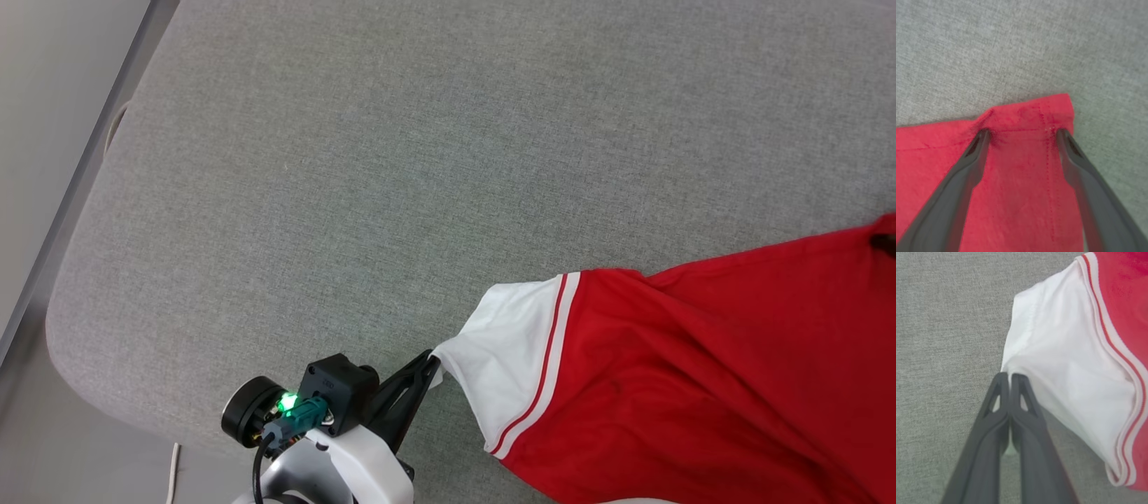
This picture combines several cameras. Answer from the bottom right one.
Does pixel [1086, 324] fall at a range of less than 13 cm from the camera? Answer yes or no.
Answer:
no
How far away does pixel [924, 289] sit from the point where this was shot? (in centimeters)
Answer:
16.9
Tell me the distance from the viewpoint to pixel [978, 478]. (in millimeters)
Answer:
62
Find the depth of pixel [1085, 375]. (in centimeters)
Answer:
15.0
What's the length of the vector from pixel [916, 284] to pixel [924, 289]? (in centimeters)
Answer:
0.8
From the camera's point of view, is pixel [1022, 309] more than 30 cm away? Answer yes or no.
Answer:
no
